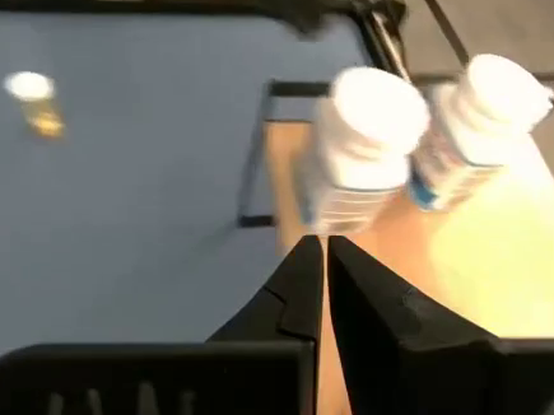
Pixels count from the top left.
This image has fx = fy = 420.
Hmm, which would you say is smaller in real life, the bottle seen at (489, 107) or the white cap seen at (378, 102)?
The white cap.
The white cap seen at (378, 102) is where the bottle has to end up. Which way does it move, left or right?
Left.
